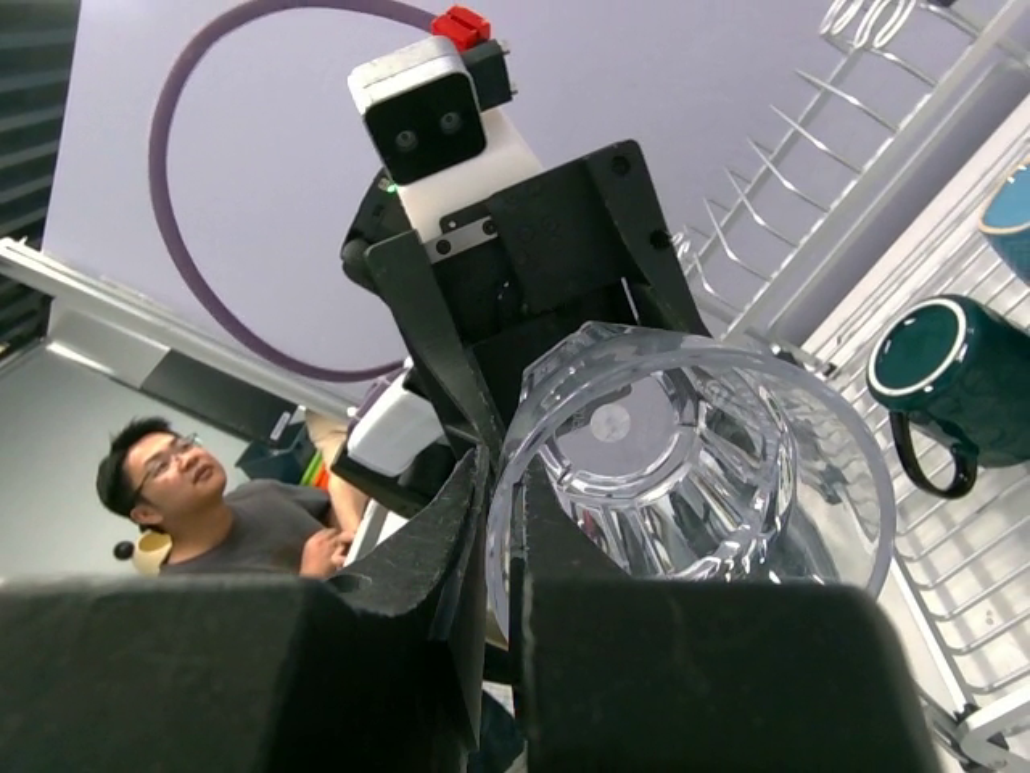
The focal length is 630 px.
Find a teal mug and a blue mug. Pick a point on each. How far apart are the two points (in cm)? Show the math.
Teal mug: pixel (950, 369), depth ~ 36.3 cm
Blue mug: pixel (995, 229), depth ~ 35.1 cm
Difference in the image plane ~ 8.0 cm
Depth difference = 36.3 - 35.1 = 1.2 cm
Total distance = sqrt(difference in the image plane**2 + depth difference**2) = sqrt(8.0**2 + 1.2**2) = 8.1 cm
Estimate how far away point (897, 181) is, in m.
0.679
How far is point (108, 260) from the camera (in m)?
0.807
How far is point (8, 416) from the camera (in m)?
2.862
